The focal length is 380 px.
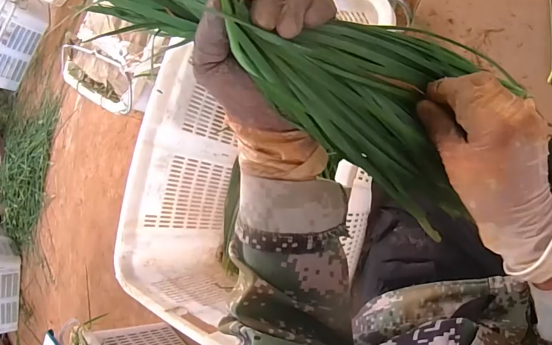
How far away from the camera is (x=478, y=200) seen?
0.219 metres

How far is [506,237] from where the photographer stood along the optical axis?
0.213 metres

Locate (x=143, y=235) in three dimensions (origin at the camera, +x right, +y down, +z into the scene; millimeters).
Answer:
(-305, 142, 813)

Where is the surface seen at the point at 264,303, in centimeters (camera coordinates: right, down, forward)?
(-1.3, 11.2, 31.4)

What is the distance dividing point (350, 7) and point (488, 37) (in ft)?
0.793

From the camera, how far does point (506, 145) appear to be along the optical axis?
194mm

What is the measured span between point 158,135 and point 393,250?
54.6 cm

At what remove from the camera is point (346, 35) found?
0.234 meters

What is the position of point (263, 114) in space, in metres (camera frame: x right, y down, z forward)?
(-0.009, -0.041, 0.263)

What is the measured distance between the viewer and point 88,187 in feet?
4.878

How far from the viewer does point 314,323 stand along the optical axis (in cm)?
33.0

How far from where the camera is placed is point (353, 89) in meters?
0.249

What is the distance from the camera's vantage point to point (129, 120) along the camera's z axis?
1.361m

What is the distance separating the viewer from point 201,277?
3.040 ft
